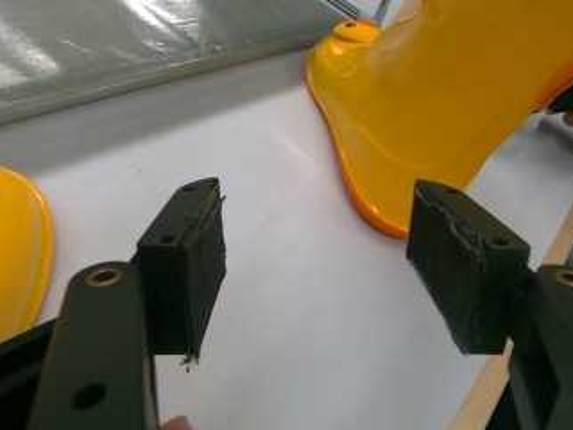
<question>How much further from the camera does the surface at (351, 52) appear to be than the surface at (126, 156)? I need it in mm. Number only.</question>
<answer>66</answer>
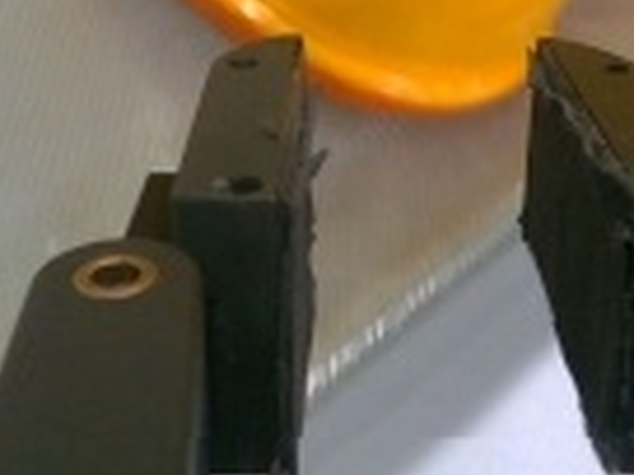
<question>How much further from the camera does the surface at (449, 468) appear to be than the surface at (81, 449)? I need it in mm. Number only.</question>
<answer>285</answer>
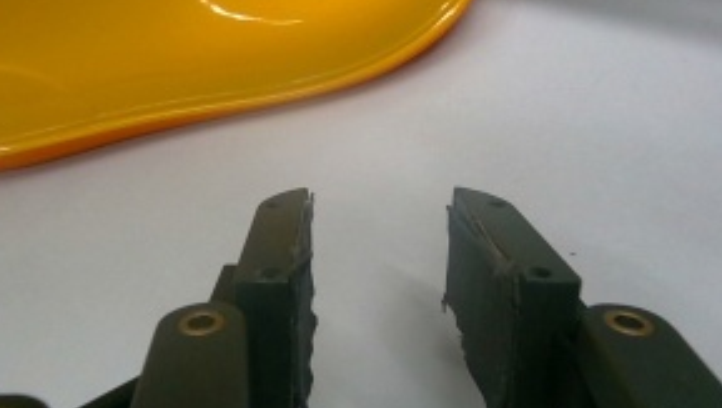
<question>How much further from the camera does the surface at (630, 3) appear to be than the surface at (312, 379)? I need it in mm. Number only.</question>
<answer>53</answer>
